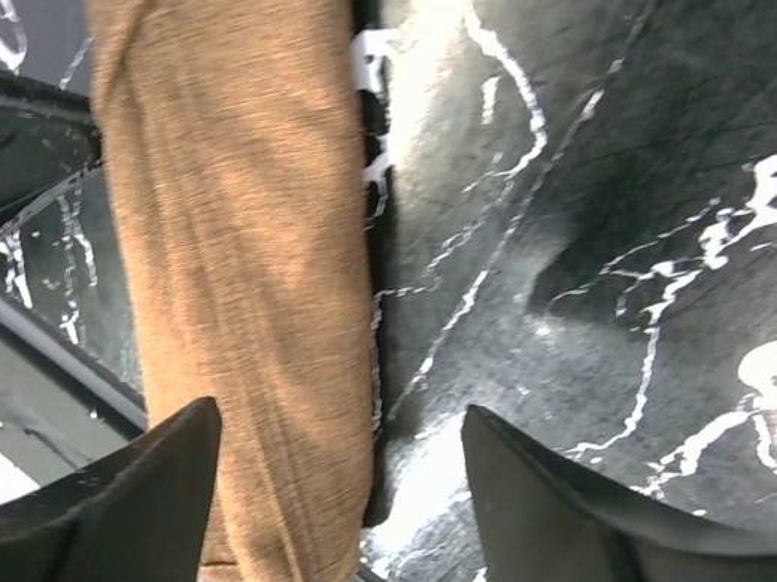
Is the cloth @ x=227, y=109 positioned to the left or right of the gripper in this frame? Left
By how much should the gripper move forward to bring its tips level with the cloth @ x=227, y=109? 2.8 inches
